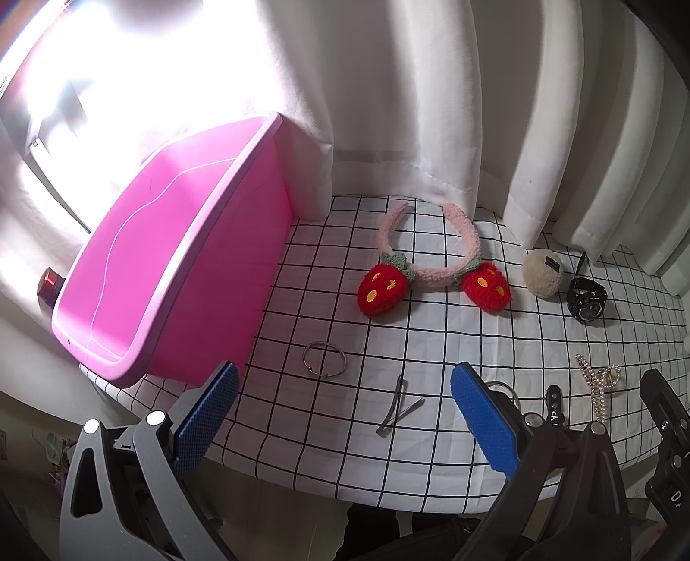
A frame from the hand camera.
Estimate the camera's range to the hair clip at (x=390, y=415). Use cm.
Approximately 26.6 cm.
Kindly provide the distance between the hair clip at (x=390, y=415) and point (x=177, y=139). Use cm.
Approximately 51.5 cm.
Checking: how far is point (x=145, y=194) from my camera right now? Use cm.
Approximately 32.0 cm.
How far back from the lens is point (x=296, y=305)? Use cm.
Approximately 35.3 cm.
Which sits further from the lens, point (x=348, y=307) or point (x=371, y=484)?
Point (x=348, y=307).
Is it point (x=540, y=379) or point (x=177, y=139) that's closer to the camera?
Point (x=540, y=379).
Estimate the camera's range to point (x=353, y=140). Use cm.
Approximately 36.4 cm.
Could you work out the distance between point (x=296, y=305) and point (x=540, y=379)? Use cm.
Approximately 33.8 cm.
